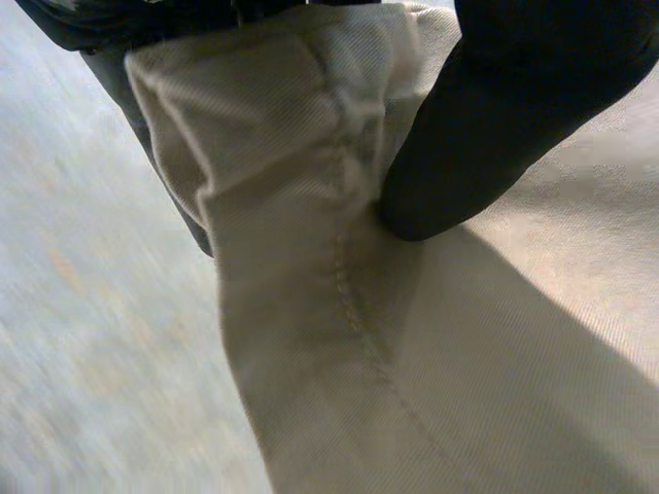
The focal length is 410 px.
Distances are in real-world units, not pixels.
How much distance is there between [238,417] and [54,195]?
47.2 centimetres

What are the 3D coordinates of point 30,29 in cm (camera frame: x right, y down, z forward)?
(-48.8, -36.0, 65.3)

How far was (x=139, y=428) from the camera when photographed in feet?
2.100

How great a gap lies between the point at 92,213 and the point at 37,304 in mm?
161

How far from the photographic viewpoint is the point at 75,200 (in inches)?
25.64

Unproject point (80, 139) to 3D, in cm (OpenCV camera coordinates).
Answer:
(-41.2, -18.4, 66.2)

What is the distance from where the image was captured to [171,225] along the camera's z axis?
0.686 metres

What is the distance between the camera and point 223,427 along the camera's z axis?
2.210 feet

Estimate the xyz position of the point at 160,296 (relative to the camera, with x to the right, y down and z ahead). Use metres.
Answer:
(-0.283, 0.077, 0.670)

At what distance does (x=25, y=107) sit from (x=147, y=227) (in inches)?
10.56

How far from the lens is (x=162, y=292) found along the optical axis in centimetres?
67.2

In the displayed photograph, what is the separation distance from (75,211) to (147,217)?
109 mm

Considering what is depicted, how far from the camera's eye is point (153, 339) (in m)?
0.660

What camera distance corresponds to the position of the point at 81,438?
2.025ft

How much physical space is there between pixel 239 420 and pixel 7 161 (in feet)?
1.832

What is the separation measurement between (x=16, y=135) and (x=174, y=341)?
0.413 metres

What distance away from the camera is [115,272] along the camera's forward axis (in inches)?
25.81

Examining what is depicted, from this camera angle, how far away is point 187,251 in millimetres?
690
